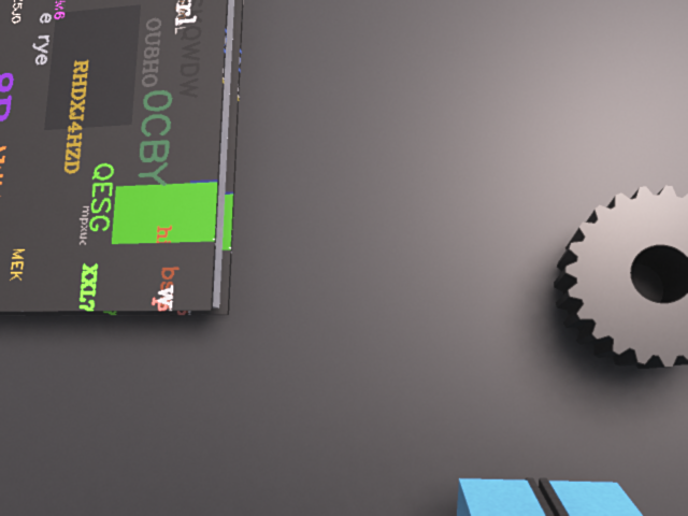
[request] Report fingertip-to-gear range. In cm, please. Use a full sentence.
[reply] Measured at the fingertips, my distance to the gear is 4.2 cm.
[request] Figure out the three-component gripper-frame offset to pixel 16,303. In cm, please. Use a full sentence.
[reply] Expressed in the hand's own frame, the displacement to pixel 16,303 is 10.8 cm left, 2.9 cm up and 3.4 cm forward.
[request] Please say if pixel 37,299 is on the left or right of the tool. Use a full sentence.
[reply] Horizontally, pixel 37,299 is offset from the gripper to the left.
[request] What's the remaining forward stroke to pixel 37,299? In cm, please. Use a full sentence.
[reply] Moving straight along its axis, the tool tip reaches the level of pixel 37,299 after 3.4 cm.
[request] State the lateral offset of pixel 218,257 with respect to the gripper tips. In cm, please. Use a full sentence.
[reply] For the fingers to line up with pixel 218,257, the hand should shift 6.3 cm left.
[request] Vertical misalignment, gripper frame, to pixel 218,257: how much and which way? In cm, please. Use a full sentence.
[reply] For the arm to point straight at pixel 218,257, its up/down shift in the gripper's own frame is 3.9 cm up.
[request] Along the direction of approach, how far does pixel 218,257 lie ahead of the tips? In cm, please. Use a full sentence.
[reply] Pixel 218,257 lies ahead of the gripper tips, along the gripper axis, by 3.8 cm.
